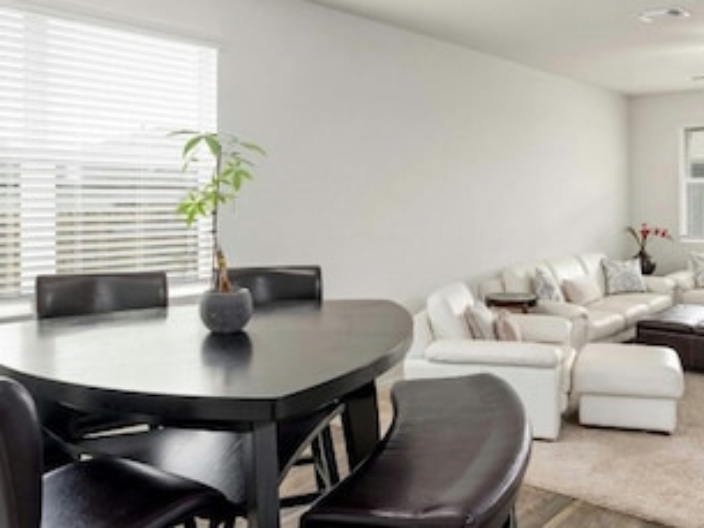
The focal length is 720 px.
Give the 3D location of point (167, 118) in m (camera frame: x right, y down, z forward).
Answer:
(-0.89, -0.73, 3.87)

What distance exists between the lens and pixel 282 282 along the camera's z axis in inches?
118

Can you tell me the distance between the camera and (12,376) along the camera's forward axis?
1645 mm

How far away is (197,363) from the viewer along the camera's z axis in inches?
66.8

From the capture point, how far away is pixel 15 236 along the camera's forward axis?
3426mm

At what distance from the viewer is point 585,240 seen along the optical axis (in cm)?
716

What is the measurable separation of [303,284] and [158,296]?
0.53 m

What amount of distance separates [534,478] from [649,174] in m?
5.46

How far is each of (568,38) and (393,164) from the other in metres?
1.62

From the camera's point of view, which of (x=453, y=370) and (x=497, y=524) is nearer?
(x=497, y=524)

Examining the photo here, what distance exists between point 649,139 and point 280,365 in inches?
283

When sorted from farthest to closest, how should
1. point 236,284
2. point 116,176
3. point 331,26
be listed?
1. point 331,26
2. point 116,176
3. point 236,284

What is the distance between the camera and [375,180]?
4830 millimetres

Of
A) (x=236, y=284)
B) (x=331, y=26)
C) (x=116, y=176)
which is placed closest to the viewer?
(x=236, y=284)

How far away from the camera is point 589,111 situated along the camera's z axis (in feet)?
23.4

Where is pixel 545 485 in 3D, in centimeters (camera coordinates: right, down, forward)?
(89, 102, 324)

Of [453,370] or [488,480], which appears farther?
[453,370]

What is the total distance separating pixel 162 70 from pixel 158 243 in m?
0.86

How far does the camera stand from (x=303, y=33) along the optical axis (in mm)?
4381

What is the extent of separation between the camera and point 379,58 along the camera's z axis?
4855 mm

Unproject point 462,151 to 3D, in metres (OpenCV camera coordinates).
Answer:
(0.87, -0.88, 5.56)

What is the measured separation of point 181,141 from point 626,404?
2772 millimetres

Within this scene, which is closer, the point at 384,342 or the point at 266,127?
the point at 384,342
